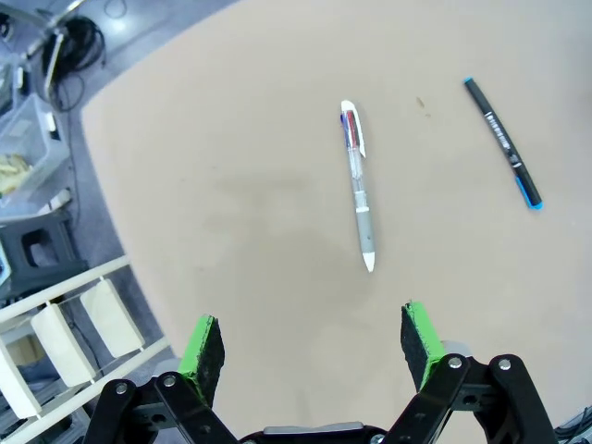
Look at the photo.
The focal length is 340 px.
### distance camera the white-silver pen at (358, 191)
0.269 m

### Please report the distance between the lens and point (76, 427).
1.334 m

### Checking: how far is the black pen at (505, 143) from the white-silver pen at (358, 191)?
0.138 m

### how far away is point (74, 299) from the camera in this shot
1.450 m

### At what distance from the camera does the black pen at (505, 143) appear?
0.243 m

